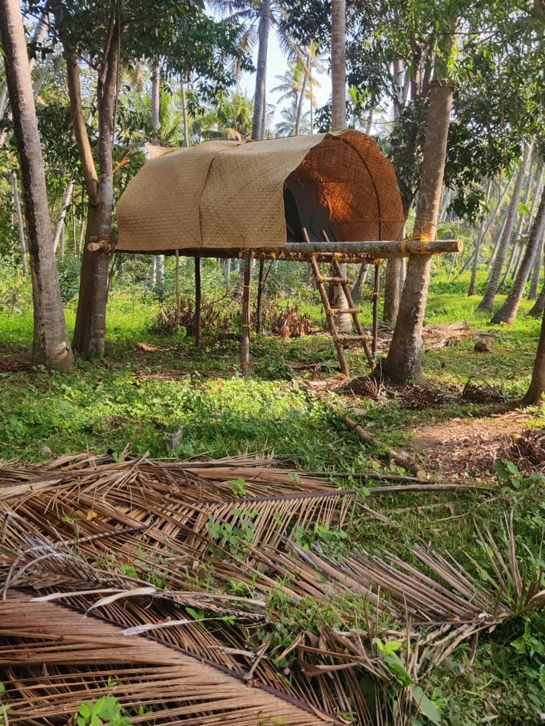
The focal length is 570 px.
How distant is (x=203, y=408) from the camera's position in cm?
556

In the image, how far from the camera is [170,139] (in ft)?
77.9

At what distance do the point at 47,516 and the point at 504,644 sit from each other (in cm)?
204

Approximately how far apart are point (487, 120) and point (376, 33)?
11.5 ft

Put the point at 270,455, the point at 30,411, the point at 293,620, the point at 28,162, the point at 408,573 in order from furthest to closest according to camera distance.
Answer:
1. the point at 28,162
2. the point at 30,411
3. the point at 270,455
4. the point at 408,573
5. the point at 293,620

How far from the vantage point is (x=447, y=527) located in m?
3.27

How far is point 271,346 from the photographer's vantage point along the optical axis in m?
9.89

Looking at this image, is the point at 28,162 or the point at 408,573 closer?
the point at 408,573

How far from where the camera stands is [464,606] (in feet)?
7.93

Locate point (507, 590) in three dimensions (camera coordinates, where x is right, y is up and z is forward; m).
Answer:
(1.03, -0.99, 2.49)

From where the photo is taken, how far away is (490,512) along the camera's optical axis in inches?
135

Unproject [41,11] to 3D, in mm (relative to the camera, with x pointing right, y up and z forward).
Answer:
(-2952, 4525, 7215)

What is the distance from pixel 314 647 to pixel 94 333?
269 inches

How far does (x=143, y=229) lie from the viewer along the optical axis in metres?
7.99

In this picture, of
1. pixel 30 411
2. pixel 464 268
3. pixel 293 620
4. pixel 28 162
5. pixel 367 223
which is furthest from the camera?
pixel 464 268

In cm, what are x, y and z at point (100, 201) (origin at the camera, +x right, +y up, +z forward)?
(-240, 229, 802)

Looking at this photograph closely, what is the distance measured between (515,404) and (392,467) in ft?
8.55

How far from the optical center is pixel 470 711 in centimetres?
210

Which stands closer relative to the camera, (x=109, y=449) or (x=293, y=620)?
(x=293, y=620)

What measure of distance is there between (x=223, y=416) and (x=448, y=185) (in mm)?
7515

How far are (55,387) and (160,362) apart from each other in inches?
88.4

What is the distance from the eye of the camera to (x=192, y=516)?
2.82 m

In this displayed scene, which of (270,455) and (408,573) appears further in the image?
(270,455)
